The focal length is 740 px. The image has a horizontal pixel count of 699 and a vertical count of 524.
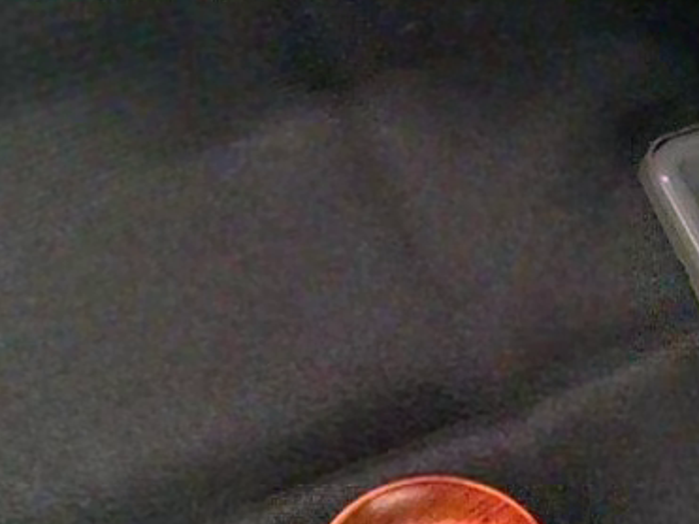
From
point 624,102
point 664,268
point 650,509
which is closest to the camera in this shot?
point 650,509

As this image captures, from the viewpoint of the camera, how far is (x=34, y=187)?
0.787ft

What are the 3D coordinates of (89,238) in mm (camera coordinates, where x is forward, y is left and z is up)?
(232, 79, 7)

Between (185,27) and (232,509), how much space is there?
161mm

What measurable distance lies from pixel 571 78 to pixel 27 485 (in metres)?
0.205

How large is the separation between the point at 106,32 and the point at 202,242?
8.7cm

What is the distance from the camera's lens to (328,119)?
243mm

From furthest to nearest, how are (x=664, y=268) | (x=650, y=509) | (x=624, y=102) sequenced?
(x=624, y=102) → (x=664, y=268) → (x=650, y=509)

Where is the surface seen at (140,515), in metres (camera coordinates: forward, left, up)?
(0.197, 0.056, -0.068)

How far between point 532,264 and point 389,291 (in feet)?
0.142

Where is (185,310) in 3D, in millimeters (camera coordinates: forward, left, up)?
(221, 48, -14)

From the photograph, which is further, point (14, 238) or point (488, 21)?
point (488, 21)

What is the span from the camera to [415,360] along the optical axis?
0.690 ft

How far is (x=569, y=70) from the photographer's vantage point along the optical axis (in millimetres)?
245

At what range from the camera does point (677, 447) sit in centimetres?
19.5

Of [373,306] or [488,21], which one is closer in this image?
[373,306]

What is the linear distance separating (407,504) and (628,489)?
0.205ft

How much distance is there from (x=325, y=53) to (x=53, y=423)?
143mm

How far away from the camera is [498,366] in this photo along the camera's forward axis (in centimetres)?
20.8

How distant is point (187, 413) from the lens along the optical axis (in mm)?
208

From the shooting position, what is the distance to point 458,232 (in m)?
0.225

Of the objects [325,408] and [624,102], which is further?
[624,102]

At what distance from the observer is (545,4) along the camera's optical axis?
256 millimetres
